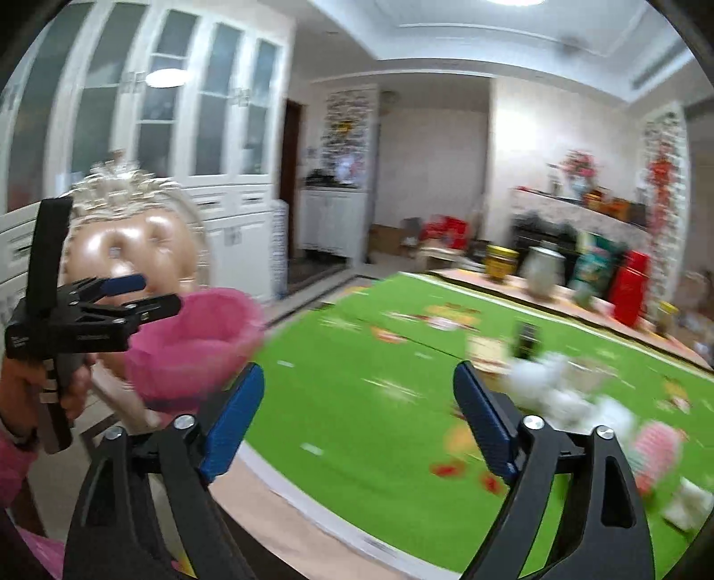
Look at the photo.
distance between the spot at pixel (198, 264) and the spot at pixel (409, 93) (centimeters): 371.1
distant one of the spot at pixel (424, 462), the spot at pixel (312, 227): spot at pixel (312, 227)
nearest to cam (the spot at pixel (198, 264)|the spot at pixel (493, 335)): spot at pixel (493, 335)
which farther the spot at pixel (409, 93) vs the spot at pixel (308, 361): spot at pixel (409, 93)
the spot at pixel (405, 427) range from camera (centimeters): 27.7
